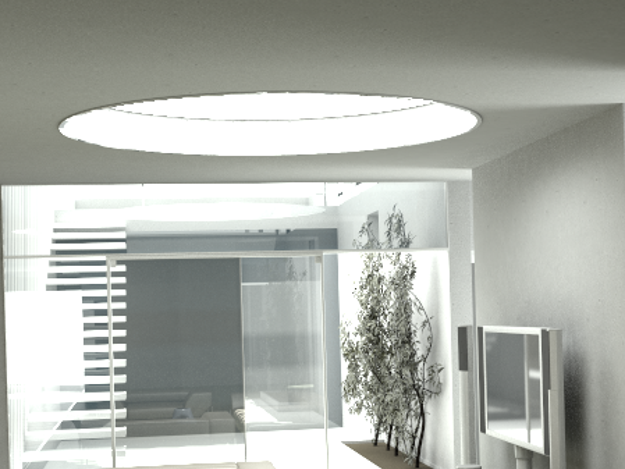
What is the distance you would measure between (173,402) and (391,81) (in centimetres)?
498

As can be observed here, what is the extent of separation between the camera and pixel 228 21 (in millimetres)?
4670

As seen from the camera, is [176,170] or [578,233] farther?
[176,170]

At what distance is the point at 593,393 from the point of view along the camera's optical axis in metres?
7.19

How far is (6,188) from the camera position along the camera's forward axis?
400 inches

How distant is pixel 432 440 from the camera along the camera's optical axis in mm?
11333

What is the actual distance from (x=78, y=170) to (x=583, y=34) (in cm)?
518

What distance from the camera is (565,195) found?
25.1 ft

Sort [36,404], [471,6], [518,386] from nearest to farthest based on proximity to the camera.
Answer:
[471,6] < [518,386] < [36,404]

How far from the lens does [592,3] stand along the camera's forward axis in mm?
4488

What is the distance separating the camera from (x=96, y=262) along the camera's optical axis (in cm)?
1022

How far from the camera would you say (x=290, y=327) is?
10360mm

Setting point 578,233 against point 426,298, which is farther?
point 426,298

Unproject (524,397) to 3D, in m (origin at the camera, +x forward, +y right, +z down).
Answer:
(7.80, 1.35, 1.04)

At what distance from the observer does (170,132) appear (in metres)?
8.36

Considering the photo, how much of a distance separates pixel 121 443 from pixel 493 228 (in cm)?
352

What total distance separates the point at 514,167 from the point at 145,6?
15.6 feet

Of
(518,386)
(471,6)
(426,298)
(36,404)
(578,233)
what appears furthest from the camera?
(426,298)

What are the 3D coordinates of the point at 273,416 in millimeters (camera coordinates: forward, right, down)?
(10288, -326, 1528)

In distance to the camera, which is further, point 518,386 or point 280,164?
point 280,164

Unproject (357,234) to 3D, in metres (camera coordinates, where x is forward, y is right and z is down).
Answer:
(10.52, 0.38, 0.00)

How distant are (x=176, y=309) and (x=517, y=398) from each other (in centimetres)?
339

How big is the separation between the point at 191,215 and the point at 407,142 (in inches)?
107
